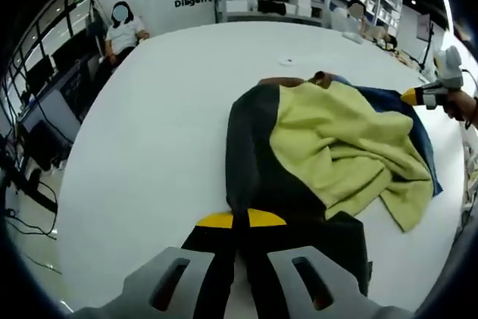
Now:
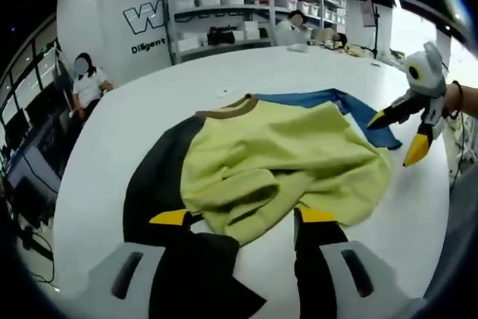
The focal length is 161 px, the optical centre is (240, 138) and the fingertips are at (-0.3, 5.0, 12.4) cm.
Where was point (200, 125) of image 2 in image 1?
[276, 93]
